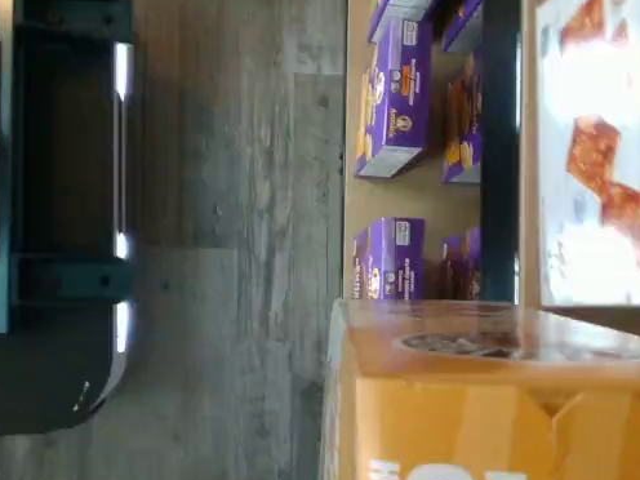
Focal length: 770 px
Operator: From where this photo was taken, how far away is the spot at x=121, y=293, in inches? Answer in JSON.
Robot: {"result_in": 28}
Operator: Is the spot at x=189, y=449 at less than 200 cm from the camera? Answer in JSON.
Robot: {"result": true}
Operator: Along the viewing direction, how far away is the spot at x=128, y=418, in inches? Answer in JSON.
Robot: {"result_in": 41}
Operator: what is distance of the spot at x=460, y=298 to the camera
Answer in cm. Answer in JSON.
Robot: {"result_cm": 93}
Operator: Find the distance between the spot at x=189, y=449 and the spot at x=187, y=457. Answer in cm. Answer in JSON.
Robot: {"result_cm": 1}
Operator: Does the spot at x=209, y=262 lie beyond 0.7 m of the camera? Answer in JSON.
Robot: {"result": true}
